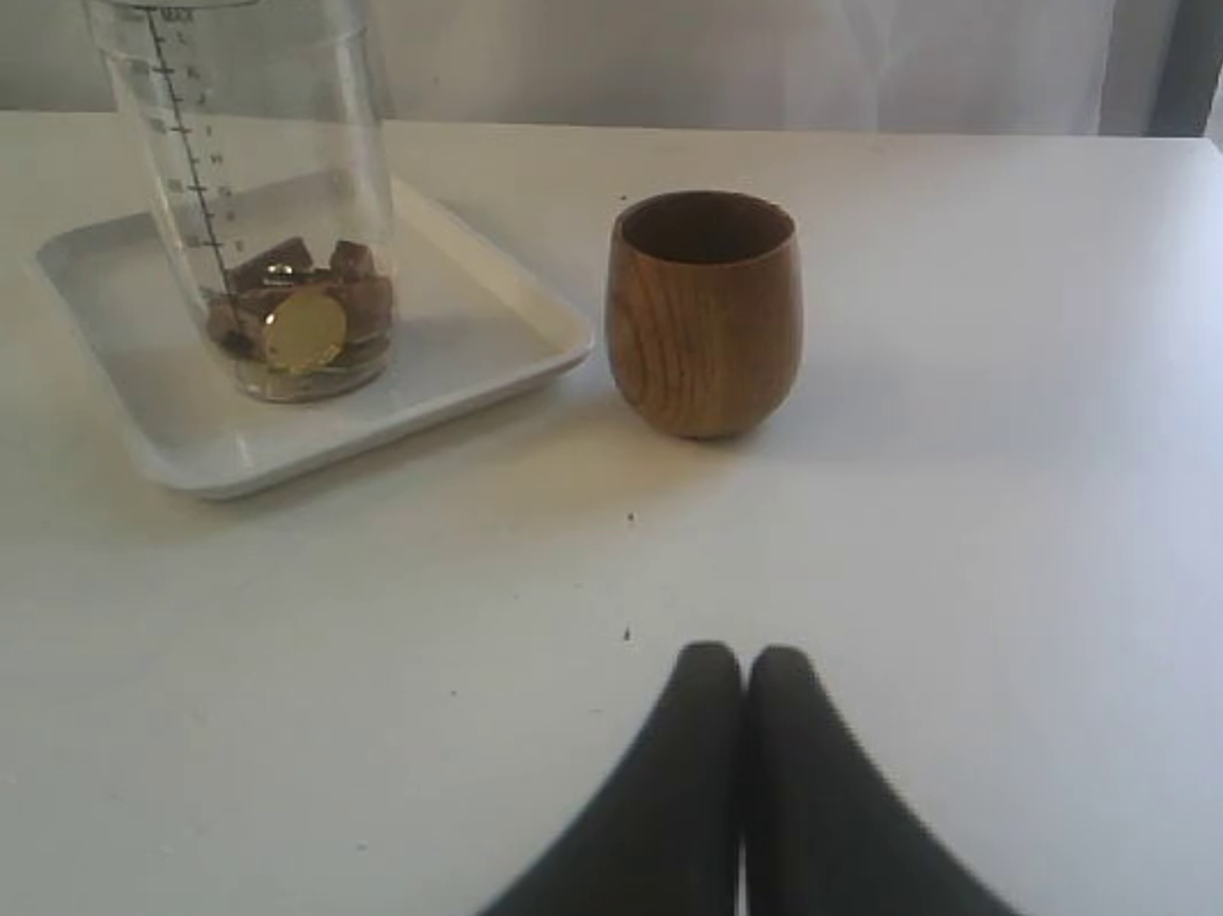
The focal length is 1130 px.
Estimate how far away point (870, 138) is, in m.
0.765
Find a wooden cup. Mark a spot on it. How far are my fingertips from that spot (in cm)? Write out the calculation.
Where the fingertips would meet: pixel (746, 778), depth ≈ 12.0 cm
Wooden cup: pixel (705, 311), depth ≈ 42.4 cm
Ahead = object depth − fingertip depth = 42.4 − 12.0 = 30.4 cm
Right of the fingertips ≈ -1.1 cm
Down from the fingertips ≈ -9.0 cm
Total distance = √(ahead² + right² + down²) = √(30.4² + (-1.1)² + (-9.0)²) = 31.7 cm
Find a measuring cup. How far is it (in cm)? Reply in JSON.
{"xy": [255, 187], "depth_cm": 43.5}
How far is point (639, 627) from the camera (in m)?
0.377
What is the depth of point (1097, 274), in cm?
60.7
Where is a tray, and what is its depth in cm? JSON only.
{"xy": [462, 359], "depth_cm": 51.8}
